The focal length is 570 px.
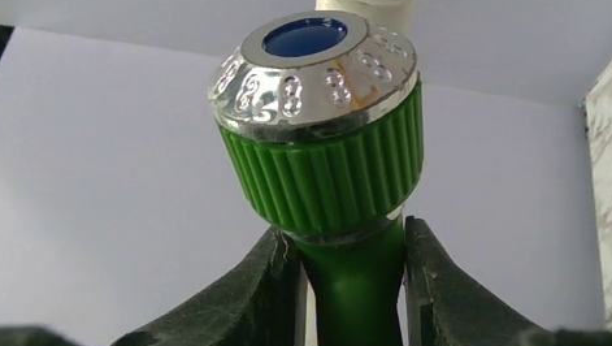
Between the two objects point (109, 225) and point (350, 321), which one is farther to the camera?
point (109, 225)

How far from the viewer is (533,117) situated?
0.901 metres

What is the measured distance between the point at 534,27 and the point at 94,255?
680 mm

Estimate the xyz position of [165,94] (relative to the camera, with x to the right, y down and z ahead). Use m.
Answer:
(-0.213, -0.123, 0.907)

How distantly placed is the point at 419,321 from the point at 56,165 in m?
0.842

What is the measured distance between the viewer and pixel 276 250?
0.120m

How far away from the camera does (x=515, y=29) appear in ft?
2.548

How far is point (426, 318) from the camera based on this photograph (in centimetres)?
8.7

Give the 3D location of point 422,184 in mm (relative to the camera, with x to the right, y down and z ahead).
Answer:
(179, 16, 841)

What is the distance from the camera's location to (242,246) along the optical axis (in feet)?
2.600

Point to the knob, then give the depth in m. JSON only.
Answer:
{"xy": [317, 73], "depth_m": 0.094}

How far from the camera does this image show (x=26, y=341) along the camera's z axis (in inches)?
1.45

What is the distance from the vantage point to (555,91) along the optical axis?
886 millimetres

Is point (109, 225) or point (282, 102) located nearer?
point (282, 102)

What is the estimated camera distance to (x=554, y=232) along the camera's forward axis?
0.806 meters

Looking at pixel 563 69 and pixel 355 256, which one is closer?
pixel 355 256

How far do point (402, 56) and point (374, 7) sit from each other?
0.092m

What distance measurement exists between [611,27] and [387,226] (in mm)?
781
